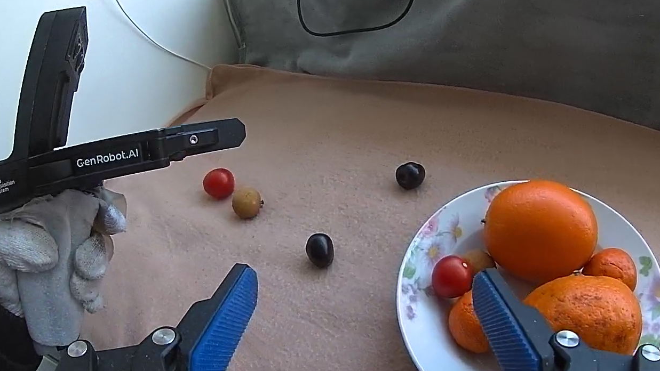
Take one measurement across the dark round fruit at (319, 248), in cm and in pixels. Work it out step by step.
Physical size: about 2.5 cm
Edges: (319, 233), (319, 267)
Size in pixels = 267 - 233 = 34 px
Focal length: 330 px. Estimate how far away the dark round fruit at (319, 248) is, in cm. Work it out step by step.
Depth = focal length * physical size / size in pixels = 330 * 2.5 / 34 = 24.3 cm
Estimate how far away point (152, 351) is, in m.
0.062
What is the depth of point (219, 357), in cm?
7.7
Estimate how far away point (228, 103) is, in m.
0.480
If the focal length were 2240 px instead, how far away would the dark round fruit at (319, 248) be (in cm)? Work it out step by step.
Depth = focal length * physical size / size in pixels = 2240 * 2.5 / 34 = 164.7 cm
